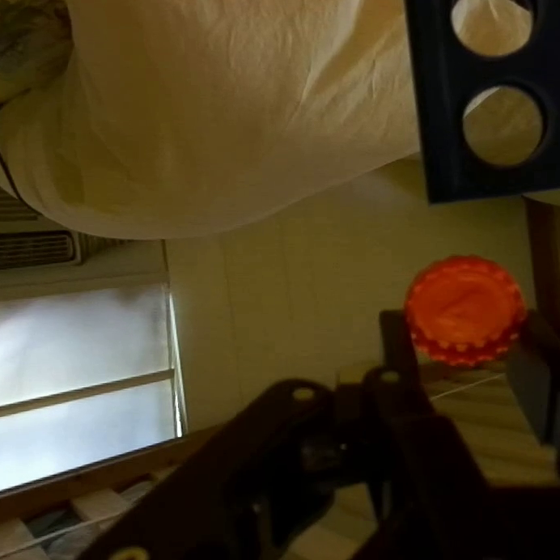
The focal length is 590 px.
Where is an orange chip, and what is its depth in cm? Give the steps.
Pixel: (465, 309)
Edges: (448, 257), (482, 364)
Apparent span = √((482 - 448)² + (364 - 257)²) = 112 px
True span ≈ 3.1 cm
Distance = focal length × true span / apparent span = 590 × 3.1 / 112 = 16.3 cm
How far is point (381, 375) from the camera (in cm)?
12.7
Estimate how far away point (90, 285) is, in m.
1.227
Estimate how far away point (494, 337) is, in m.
0.159
